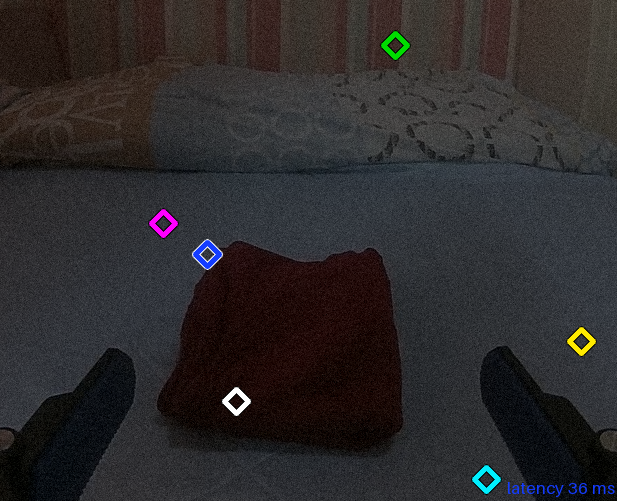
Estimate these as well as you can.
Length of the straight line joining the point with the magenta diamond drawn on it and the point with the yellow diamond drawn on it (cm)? ~68.0 centimetres
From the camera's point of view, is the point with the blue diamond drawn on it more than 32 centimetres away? Yes
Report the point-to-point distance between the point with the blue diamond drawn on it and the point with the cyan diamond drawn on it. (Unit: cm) ~48.9 centimetres
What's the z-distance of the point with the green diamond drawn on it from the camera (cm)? ~169.6 centimetres
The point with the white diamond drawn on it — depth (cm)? ~34.1 centimetres
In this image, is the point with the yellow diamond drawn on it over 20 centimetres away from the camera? Yes
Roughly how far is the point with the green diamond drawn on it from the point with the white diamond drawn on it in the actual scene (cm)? ~175.7 centimetres
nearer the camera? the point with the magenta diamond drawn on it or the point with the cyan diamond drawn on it The point with the cyan diamond drawn on it
